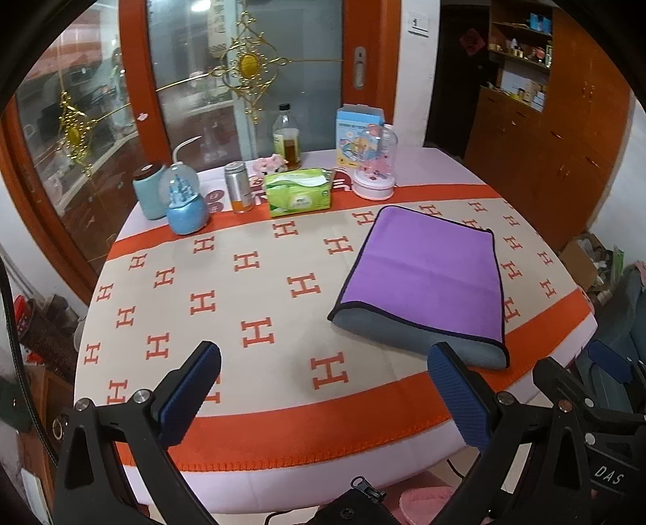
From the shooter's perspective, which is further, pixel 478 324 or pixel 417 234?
pixel 417 234

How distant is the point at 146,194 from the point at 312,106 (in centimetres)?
58.9

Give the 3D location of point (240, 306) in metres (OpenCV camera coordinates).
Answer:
(-0.128, 0.052, 0.380)

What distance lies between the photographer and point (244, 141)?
0.744 m

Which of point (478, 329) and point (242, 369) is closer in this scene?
point (242, 369)

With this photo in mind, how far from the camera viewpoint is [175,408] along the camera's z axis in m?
0.067

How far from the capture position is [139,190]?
1.555 ft

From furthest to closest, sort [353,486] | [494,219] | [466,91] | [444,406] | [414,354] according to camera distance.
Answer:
[466,91], [494,219], [414,354], [444,406], [353,486]

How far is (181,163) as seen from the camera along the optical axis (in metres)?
0.463

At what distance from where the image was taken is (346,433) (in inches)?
10.13

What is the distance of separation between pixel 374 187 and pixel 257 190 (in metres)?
0.293

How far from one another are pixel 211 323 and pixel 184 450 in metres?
0.202

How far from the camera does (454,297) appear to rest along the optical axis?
382 millimetres

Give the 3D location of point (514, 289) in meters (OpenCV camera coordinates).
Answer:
(0.392, 0.033, 0.393)

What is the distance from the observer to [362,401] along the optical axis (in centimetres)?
28.6

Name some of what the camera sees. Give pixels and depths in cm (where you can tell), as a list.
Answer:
- metal can [238, 187]: 49.9 cm
- purple towel [428, 275]: 41.3 cm
- blue box [357, 133]
- table [283, 440]: 25.1 cm
- oil bottle [288, 137]: 60.1 cm
- green tissue pack [299, 193]: 49.4 cm

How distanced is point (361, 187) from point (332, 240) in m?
0.179

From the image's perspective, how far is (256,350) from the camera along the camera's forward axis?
0.333 m
